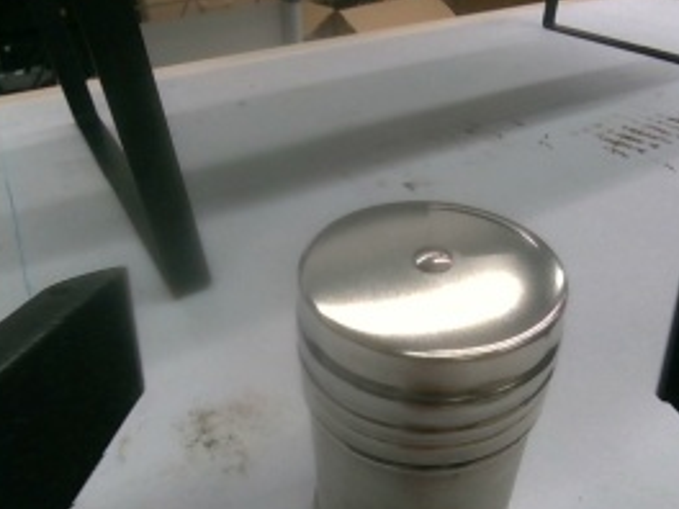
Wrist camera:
Does the surface at (425, 366) lie beyond 10 cm of the camera? -> No.
For this image, is the surface at (528, 60) less than 90 cm away from the camera? -> Yes.
So how far away from us is the surface at (351, 232) in this picture? Answer in a sentence. -> The surface at (351, 232) appears at a camera distance of 9.2 cm.
How much farther into the scene does the surface at (474, 19) lie than the surface at (533, 57)? Answer in a sentence. -> From the viewpoint, the surface at (474, 19) is farther than the surface at (533, 57) by approximately 10.1 cm.
